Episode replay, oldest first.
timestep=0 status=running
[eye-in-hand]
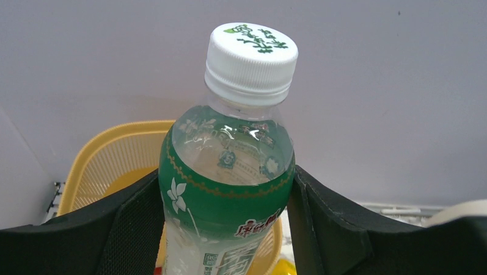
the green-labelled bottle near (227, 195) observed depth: 4in.
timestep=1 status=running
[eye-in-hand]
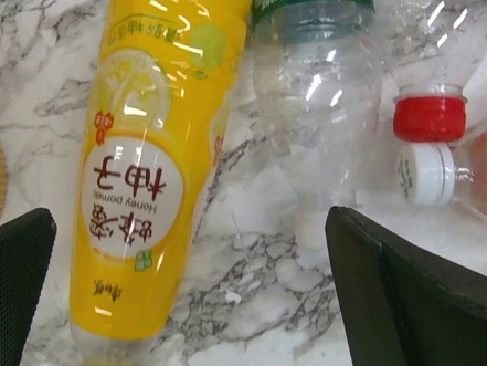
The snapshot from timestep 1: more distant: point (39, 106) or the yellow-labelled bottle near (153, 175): Point (39, 106).
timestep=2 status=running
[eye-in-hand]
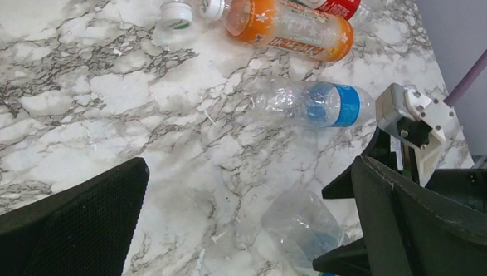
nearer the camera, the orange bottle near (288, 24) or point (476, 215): Point (476, 215).
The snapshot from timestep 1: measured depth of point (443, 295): 3in.
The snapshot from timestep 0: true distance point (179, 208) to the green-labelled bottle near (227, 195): 1in.
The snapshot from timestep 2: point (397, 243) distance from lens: 4in.
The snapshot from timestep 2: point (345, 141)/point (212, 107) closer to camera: Point (212, 107).
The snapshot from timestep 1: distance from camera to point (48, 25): 11in.
